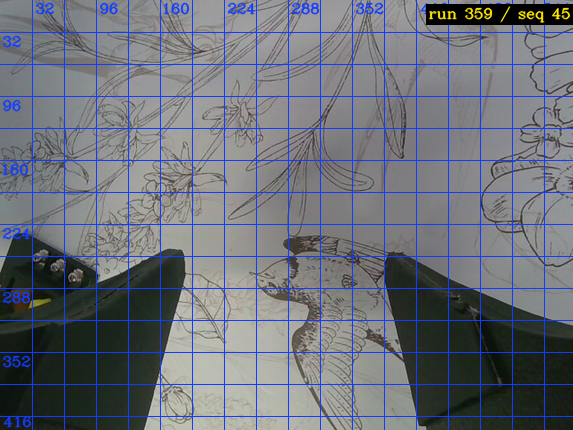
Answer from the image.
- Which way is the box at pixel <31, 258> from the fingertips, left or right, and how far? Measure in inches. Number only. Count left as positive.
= 6.3
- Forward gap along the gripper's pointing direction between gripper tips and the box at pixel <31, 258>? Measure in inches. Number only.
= 1.6
